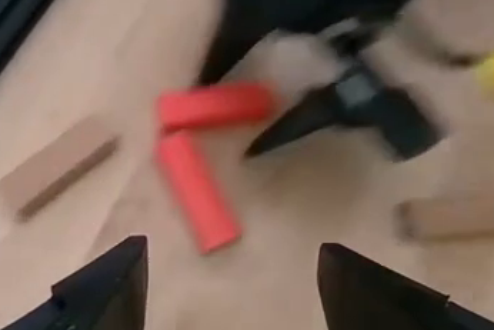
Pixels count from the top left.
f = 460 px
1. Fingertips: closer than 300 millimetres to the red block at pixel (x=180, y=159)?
yep
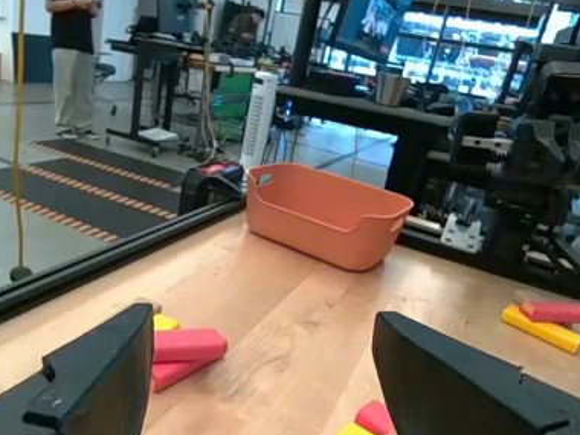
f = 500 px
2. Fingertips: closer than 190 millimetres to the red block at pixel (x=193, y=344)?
nope
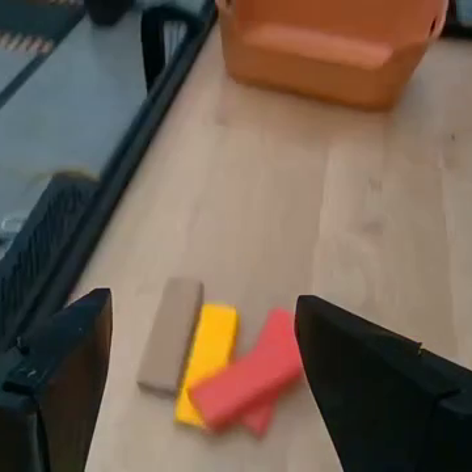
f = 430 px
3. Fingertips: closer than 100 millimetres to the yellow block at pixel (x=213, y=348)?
nope
